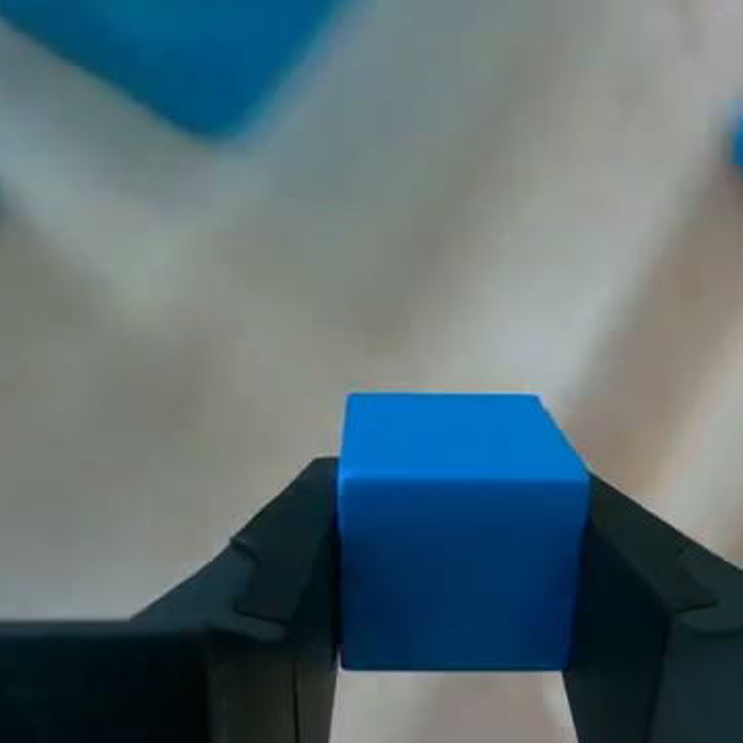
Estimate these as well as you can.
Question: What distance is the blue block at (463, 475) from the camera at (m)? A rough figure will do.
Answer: Maybe 0.08 metres.

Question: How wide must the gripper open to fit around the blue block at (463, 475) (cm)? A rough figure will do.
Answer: Around 3 centimetres, I'd say.

